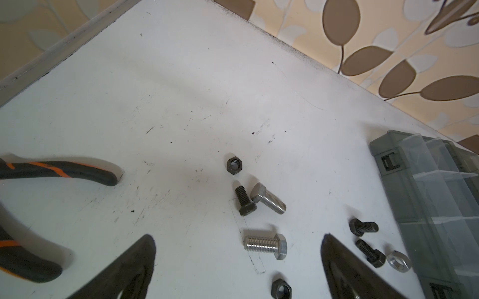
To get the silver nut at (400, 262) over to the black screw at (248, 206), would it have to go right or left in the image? Left.
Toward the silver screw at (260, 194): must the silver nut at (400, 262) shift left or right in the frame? Left.
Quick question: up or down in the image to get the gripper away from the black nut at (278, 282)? Up.
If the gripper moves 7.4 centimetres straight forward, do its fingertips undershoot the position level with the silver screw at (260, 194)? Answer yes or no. Yes.
